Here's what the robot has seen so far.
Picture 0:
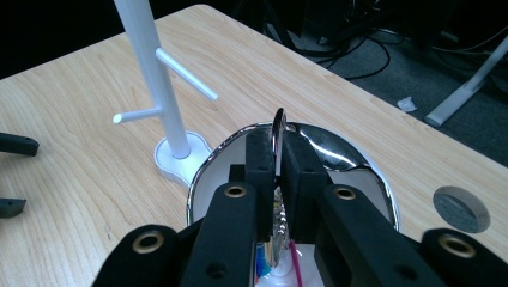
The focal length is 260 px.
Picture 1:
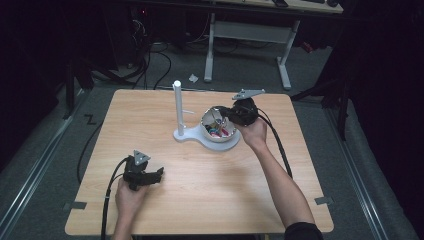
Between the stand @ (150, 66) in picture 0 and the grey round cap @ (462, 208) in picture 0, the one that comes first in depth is the stand.
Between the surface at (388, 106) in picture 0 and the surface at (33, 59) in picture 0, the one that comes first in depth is the surface at (388, 106) in picture 0.
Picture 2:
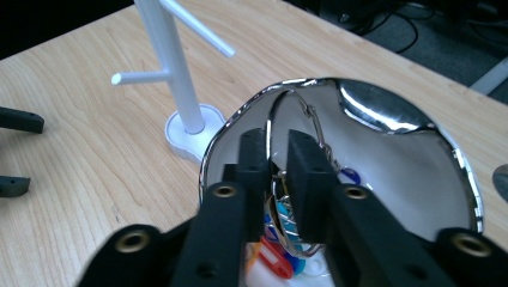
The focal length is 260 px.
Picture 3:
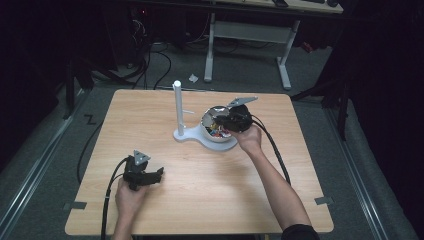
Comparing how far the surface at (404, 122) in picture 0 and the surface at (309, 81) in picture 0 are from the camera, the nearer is the surface at (404, 122) in picture 0.
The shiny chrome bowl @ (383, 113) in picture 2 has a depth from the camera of 4.6 in.
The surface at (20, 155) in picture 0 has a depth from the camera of 12.0 in.
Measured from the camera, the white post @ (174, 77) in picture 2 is 7.7 in away.
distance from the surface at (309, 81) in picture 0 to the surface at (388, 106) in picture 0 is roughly 4.4 in
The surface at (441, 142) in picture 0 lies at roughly 12.0 in from the camera.
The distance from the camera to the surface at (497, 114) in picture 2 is 10.0 in.
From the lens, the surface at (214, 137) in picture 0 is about 12.4 in away.
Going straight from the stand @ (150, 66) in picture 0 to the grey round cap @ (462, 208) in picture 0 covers 12.5 in.
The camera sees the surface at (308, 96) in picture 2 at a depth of 5.7 in.
